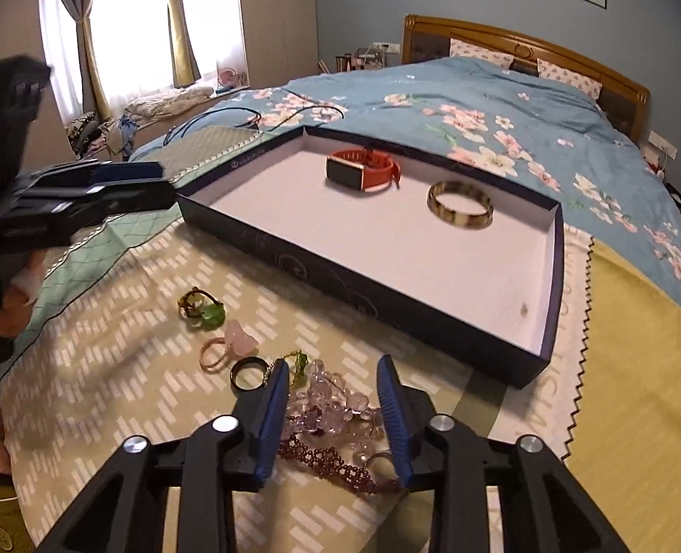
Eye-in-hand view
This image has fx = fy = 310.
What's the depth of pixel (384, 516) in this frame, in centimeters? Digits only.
9.9

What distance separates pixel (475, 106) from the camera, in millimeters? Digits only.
716

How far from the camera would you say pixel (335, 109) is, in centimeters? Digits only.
85.3

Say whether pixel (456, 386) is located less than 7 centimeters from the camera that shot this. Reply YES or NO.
NO

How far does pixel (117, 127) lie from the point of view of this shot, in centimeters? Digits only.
140.8

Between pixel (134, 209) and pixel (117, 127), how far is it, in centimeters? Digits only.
206.0

